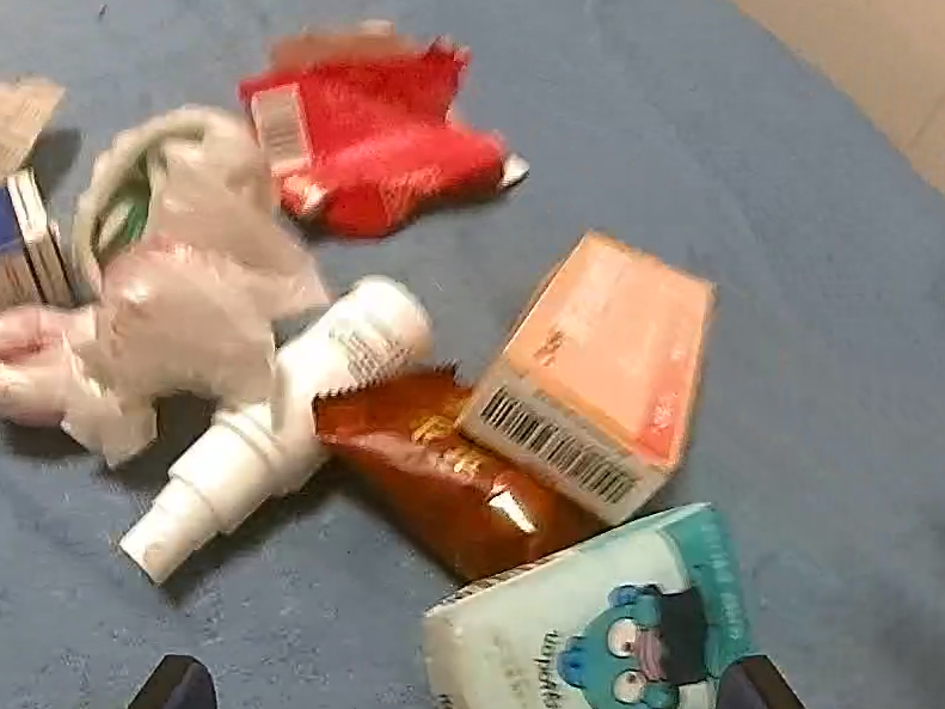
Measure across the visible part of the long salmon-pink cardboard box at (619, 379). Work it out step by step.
True size ≈ 4.7 cm
Edge pixels: (521, 318), (692, 425)
Apparent size = √((692 - 521)² + (425 - 318)²) = 202 px
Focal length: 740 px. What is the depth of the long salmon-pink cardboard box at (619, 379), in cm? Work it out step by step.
Distance = focal length · true size / apparent size = 740 · 4.7 / 202 = 17.2 cm
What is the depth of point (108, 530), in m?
0.172
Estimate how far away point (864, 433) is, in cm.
23.7
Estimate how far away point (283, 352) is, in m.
0.172
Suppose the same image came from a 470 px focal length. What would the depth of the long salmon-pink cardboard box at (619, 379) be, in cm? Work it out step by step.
Distance = focal length · true size / apparent size = 470 · 4.7 / 202 = 10.9 cm
